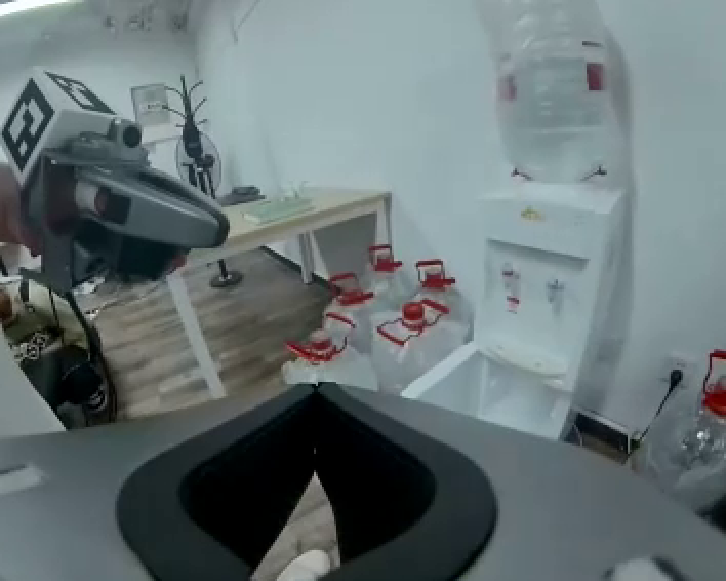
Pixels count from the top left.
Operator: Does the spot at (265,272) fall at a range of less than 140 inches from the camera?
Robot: Yes.
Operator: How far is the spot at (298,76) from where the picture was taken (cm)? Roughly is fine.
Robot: ~154 centimetres.
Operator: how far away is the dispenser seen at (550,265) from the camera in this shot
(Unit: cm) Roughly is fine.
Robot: ~65 centimetres.
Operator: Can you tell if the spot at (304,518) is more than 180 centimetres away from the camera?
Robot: No.
